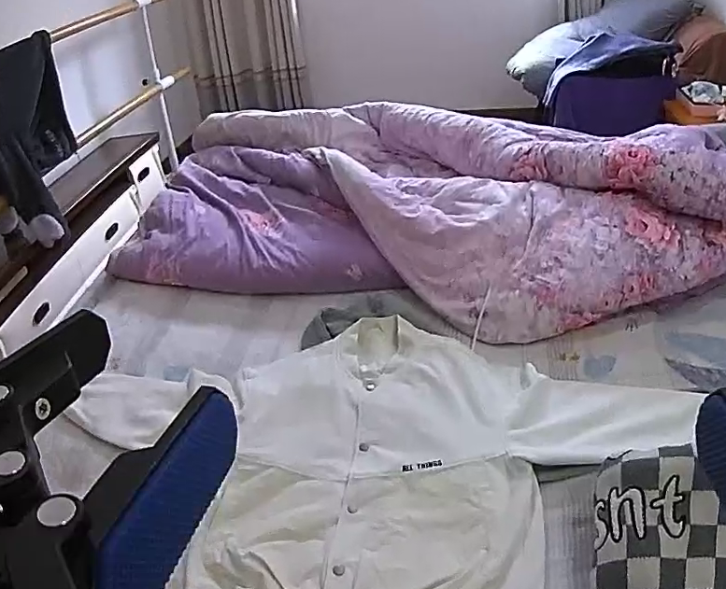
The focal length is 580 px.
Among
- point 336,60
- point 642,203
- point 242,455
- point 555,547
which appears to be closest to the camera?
point 555,547

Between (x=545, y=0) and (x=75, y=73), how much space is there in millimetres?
2761

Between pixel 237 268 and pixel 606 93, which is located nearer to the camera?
pixel 237 268

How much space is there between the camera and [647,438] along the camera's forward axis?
84.2 centimetres

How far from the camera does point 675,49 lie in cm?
213.8

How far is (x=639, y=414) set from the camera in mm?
894

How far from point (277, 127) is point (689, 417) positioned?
1.444m

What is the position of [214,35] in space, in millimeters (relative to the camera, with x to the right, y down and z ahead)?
(-1025, -1643, 3397)

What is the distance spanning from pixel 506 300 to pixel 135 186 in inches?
84.79

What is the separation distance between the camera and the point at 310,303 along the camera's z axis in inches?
51.22

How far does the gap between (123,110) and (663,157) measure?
2.397m

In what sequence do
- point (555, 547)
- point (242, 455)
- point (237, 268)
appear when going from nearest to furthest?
point (555, 547) → point (242, 455) → point (237, 268)

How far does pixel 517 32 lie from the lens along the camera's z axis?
318.6cm

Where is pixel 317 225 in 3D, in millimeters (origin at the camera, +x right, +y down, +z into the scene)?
(-114, -168, 1413)

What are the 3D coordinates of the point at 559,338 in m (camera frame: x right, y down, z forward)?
(0.390, 0.093, 1.107)

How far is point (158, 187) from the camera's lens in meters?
2.851

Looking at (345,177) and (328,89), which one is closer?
(345,177)

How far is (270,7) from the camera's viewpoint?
325.3 cm

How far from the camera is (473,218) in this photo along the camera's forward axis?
48.54 inches

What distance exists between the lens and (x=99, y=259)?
2.383m

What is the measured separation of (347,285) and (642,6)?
91.40 inches

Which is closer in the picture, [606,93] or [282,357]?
[282,357]

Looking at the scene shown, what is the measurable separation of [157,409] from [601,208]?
3.315 ft
